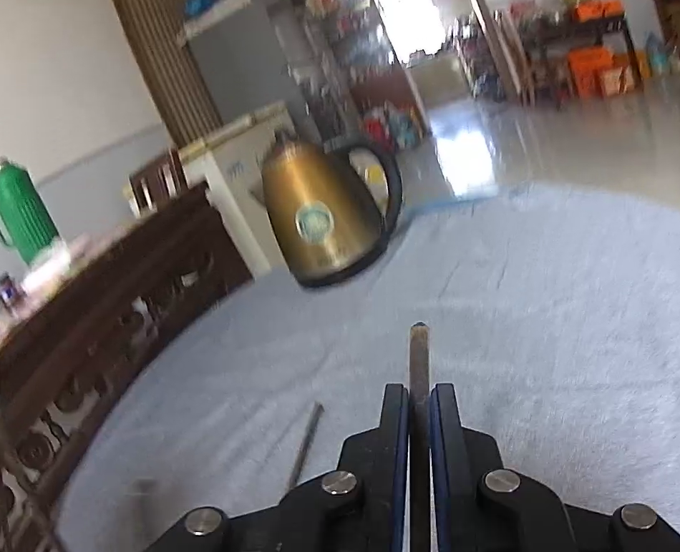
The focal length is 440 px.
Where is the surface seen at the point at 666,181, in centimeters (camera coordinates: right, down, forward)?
(146.8, -44.7, 157.4)

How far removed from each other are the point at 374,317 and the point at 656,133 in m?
2.612

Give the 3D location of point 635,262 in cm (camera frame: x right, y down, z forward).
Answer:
(29.8, -1.5, 37.5)

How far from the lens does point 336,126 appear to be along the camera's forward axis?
10.729ft

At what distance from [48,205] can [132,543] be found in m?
1.715

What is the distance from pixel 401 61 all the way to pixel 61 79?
339.8 centimetres

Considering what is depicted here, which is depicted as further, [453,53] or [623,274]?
[453,53]

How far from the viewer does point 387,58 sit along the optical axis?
4124mm

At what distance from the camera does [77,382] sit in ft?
1.967

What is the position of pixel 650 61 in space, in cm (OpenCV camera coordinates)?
(296.5, -218.6, 316.6)

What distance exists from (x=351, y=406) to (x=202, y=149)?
154.6 cm

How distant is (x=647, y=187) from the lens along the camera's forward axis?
160.6 cm

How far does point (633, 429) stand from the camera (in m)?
0.234

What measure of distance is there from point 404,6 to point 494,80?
1.267 m

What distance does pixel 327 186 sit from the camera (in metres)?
0.610

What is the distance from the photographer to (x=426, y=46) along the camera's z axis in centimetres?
418.4

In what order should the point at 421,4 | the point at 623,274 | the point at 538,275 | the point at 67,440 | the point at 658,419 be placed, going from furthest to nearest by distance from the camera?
the point at 421,4
the point at 67,440
the point at 538,275
the point at 623,274
the point at 658,419

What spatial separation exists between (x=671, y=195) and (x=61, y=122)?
9.126ft

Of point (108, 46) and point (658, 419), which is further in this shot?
point (108, 46)

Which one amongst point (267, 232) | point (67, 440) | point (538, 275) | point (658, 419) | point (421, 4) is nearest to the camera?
point (658, 419)

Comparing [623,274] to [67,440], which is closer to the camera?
[623,274]

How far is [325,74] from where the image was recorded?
3462 mm

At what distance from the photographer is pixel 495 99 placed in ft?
13.999
